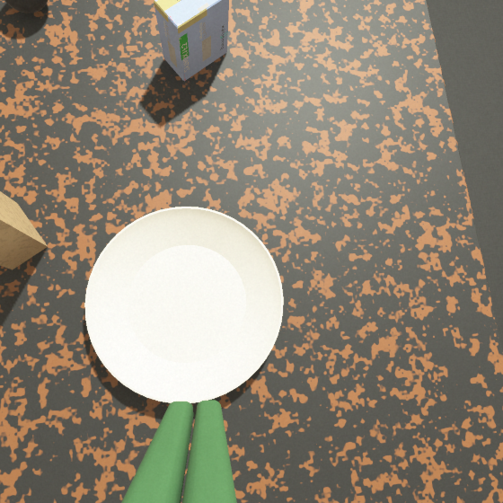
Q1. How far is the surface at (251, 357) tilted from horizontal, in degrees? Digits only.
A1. 32

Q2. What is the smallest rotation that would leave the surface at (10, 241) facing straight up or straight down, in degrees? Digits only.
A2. 90

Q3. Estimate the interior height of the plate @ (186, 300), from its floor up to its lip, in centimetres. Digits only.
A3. 1.6

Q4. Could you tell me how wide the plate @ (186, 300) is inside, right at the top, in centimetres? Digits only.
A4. 14.5

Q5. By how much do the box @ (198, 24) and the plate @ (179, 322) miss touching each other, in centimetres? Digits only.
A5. 12.1

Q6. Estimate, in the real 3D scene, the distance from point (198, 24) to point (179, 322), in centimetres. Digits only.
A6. 23.0

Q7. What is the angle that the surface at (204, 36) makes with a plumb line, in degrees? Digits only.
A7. 0

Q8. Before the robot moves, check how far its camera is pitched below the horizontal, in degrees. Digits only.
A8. 77

